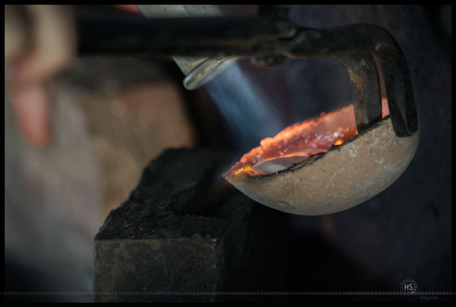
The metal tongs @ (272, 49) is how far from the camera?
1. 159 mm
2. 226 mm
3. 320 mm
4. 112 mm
3. 320 mm
